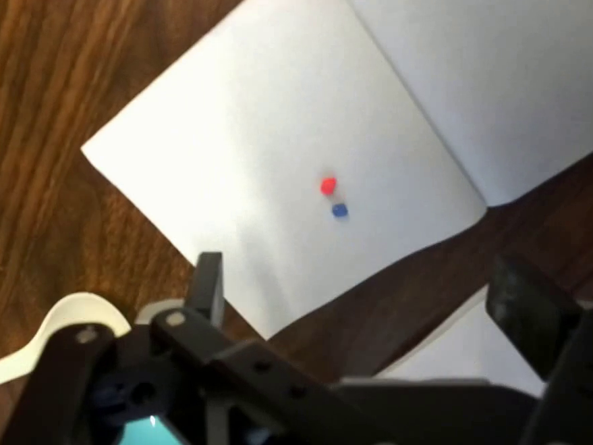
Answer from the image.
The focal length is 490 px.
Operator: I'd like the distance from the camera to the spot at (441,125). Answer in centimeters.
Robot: 19.0 centimeters
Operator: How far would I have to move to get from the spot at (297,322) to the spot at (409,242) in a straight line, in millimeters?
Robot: 64 millimeters
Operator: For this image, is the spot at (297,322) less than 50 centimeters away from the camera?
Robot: yes
